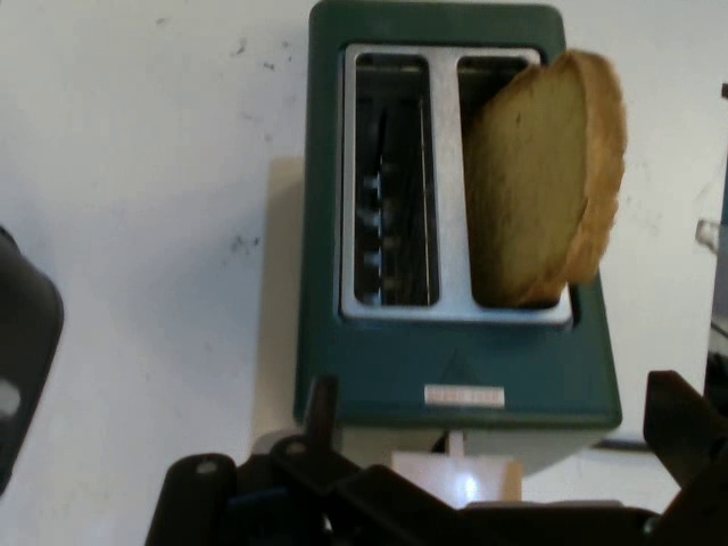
1. Does this frame include the lever? Return a boolean.
True
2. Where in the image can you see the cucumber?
I don't see the cucumber anywhere in the frame.
